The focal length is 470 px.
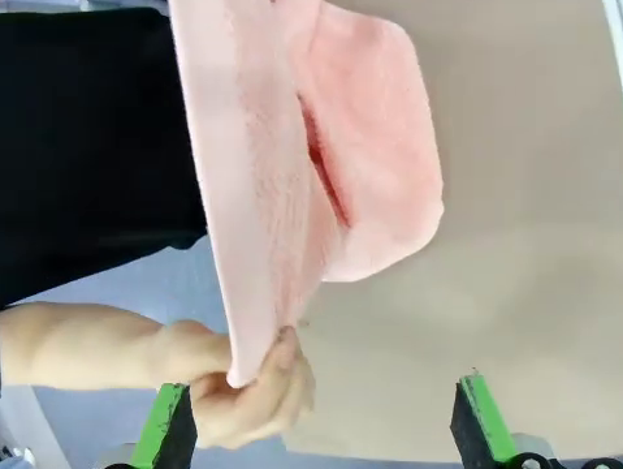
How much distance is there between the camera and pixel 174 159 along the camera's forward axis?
69.5 centimetres

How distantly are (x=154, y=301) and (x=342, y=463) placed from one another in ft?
3.742

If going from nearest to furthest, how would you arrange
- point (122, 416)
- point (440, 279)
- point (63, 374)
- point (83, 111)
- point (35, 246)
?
1. point (63, 374)
2. point (35, 246)
3. point (83, 111)
4. point (440, 279)
5. point (122, 416)

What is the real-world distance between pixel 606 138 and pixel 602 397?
14.27 inches

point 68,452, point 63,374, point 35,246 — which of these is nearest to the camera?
point 63,374

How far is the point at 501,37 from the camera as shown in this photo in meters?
0.514

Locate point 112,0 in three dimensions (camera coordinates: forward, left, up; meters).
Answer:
(1.800, 0.885, 1.045)

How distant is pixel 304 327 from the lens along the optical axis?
730 mm

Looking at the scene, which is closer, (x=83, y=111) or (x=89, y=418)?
(x=83, y=111)

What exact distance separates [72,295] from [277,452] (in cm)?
140.8

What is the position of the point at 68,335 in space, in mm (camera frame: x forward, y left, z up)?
(425, 245, -98)

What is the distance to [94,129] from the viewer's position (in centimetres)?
56.3

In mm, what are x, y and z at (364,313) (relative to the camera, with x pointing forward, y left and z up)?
(681, -78, -115)

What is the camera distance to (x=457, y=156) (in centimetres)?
57.4

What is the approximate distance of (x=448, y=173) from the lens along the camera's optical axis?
1.919 feet

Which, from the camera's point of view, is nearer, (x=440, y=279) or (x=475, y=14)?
(x=475, y=14)

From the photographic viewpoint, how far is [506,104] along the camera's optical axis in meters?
0.533

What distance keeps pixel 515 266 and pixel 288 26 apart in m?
0.428

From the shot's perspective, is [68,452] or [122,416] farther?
[68,452]

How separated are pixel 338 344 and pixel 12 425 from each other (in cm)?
391.8

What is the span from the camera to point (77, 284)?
2360mm

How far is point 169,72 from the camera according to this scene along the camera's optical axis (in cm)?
69.0

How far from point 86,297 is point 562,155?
95.41 inches
